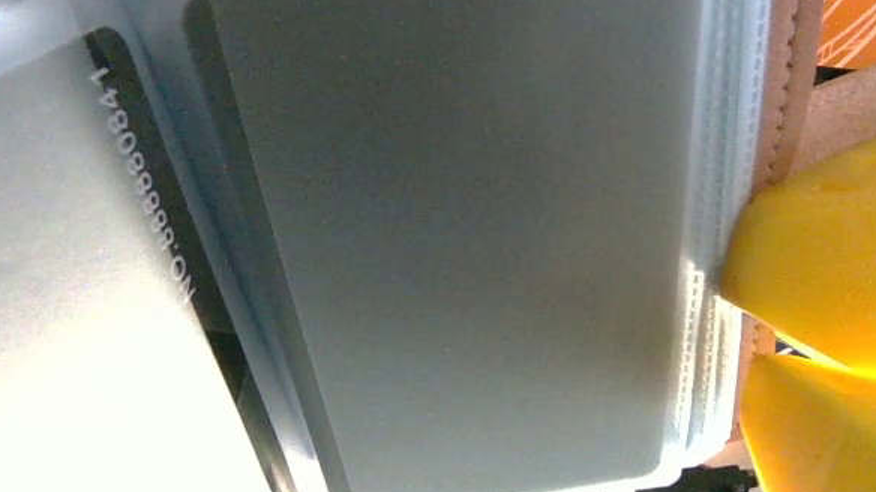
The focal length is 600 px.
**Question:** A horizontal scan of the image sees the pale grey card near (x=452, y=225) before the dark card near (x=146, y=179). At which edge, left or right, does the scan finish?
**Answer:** left

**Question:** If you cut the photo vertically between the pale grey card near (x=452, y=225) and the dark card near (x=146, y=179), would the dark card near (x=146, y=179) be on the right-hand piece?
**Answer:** no

